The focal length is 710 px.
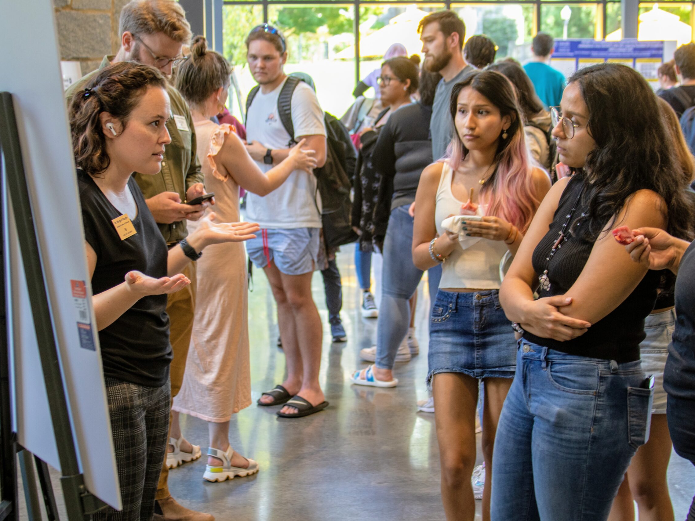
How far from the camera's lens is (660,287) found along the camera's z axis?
1.78 meters

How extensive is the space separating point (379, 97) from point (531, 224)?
4.80 m

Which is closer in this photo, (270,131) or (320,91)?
(270,131)

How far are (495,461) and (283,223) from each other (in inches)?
85.0

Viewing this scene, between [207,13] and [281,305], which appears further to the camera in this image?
[207,13]

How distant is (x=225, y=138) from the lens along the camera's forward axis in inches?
115

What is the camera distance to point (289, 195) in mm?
3755

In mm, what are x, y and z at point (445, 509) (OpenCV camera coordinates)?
(306, 780, 2214)

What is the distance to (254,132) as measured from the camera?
3.89 metres

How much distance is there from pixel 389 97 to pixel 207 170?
1.95m

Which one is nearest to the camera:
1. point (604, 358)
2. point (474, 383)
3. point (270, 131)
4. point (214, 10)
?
point (604, 358)

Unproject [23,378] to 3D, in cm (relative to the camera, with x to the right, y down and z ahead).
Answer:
(-62, 23, 136)

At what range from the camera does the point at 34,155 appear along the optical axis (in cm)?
121

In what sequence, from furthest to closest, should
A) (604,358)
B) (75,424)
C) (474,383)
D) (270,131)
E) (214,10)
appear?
(214,10) > (270,131) > (474,383) > (604,358) > (75,424)

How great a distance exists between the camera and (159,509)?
107 inches

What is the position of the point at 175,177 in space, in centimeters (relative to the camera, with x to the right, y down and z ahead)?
(-63, -31, 263)

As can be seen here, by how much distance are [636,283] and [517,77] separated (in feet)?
6.76

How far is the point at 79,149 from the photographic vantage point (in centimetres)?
175

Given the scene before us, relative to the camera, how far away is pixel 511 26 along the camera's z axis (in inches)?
521

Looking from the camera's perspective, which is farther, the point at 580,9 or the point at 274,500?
the point at 580,9

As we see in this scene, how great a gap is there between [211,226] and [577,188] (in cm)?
103

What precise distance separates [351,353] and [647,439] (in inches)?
130

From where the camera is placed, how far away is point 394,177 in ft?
13.7
